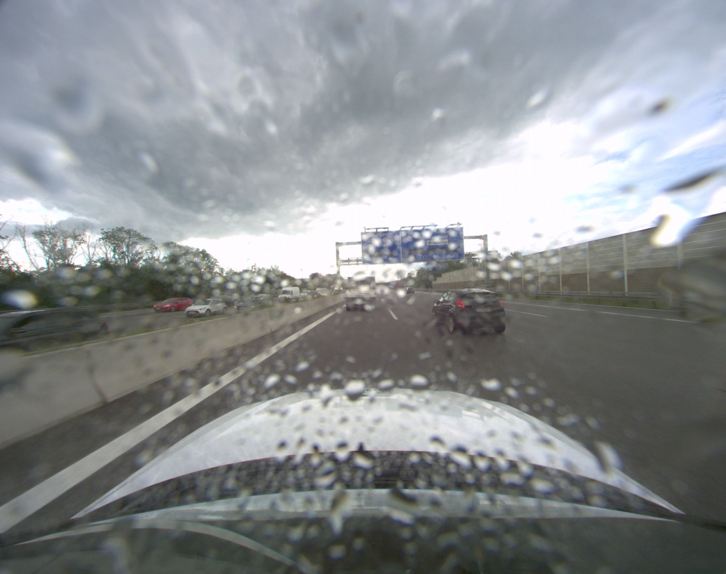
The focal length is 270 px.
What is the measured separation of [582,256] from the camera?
28.0 meters

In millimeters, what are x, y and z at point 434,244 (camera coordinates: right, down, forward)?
(11027, -6682, 45274)

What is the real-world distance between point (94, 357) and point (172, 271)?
269 feet

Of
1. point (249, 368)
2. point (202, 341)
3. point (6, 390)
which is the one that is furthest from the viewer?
point (202, 341)

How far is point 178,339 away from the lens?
5.37 m

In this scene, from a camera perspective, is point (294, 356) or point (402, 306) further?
point (402, 306)

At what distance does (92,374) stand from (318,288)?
71.8 metres

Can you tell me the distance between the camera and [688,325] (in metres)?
9.63

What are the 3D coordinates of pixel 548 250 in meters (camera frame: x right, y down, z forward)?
(21.94, -4.20, 33.00)

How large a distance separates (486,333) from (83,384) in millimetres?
7591

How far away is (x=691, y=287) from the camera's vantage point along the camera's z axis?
1833 centimetres

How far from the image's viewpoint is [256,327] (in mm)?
8830

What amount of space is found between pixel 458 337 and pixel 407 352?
7.88 ft

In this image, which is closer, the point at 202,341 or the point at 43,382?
the point at 43,382

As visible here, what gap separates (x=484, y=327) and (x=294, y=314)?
8.98m

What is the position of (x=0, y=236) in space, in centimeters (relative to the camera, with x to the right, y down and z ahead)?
(-6385, -834, 4715)

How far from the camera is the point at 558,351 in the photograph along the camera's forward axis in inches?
245

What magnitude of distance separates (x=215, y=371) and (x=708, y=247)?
1098 inches

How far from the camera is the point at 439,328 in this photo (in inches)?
392

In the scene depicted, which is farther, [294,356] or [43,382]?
[294,356]

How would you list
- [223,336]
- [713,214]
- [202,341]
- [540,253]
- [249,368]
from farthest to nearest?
[540,253], [713,214], [223,336], [202,341], [249,368]

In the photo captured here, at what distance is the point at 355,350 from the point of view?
6.65 meters

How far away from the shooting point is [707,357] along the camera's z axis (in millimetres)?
5503
